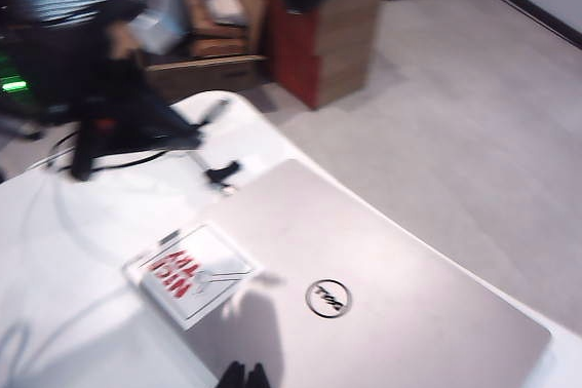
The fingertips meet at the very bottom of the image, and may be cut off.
**Question:** If the hand keeps moving straight where it points, how far until the fingertips are level with the silver laptop?
**Answer:** 209 mm

**Question:** For the silver laptop, what's the left/right correction for the gripper?
**Answer:** right by 82 mm

